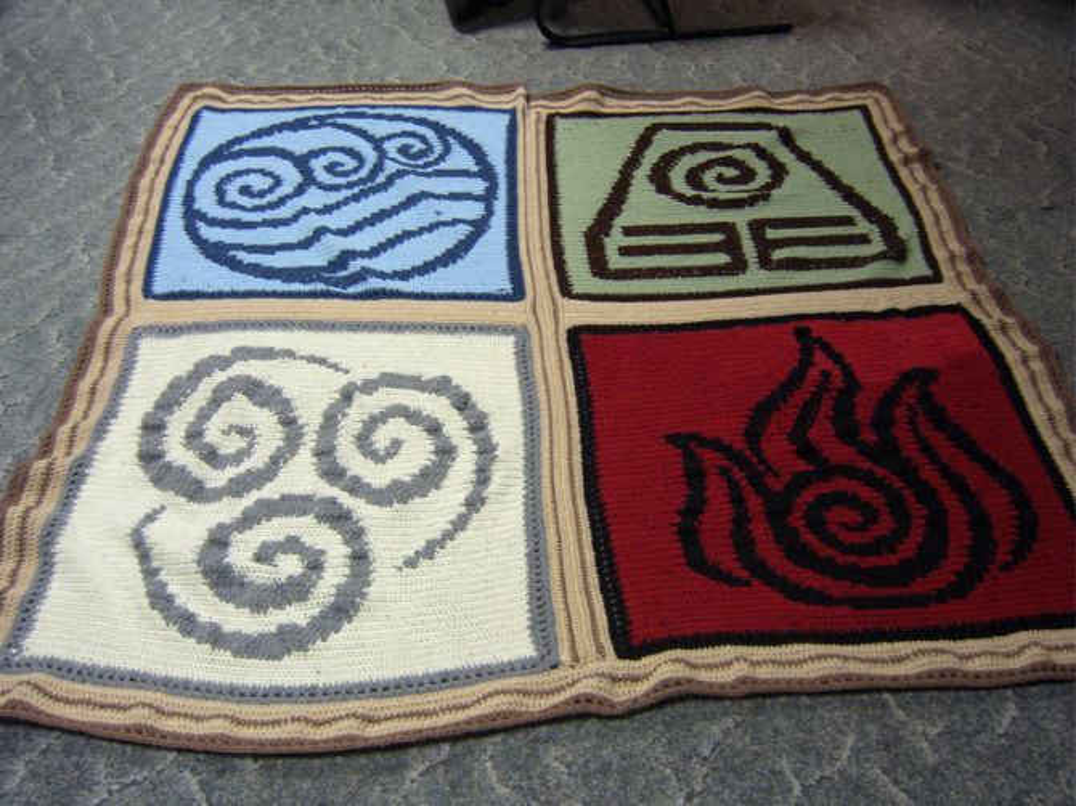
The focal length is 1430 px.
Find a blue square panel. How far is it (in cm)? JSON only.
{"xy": [341, 206], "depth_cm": 259.9}
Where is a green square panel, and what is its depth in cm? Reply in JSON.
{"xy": [728, 206], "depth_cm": 261.3}
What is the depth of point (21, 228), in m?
2.62
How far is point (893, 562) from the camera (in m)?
2.15
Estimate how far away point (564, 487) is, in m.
2.23
